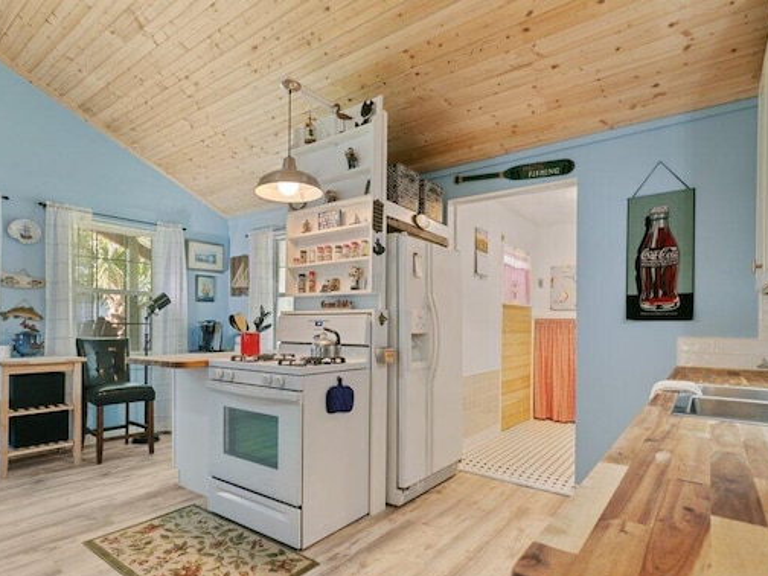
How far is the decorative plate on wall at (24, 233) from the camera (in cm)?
392.0
